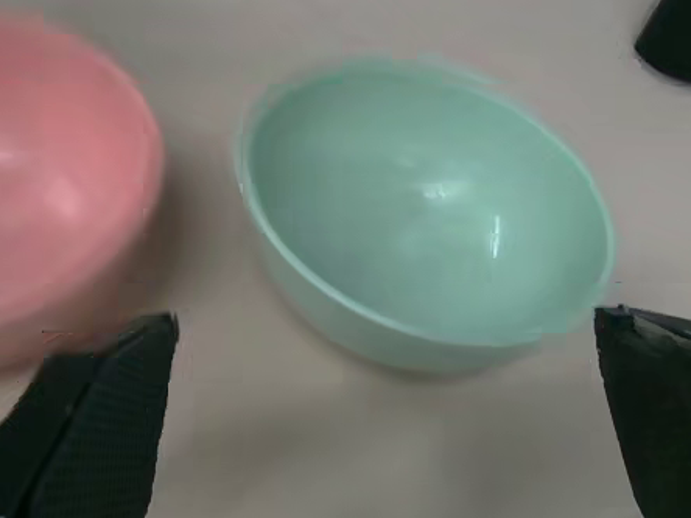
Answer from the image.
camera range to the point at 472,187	267 mm.
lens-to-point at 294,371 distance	209 mm.
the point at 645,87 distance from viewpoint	408 mm.
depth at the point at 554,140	247 mm.
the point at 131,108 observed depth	204 mm.
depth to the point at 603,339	100 mm.
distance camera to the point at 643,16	476 mm.
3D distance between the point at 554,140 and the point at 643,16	306 mm.
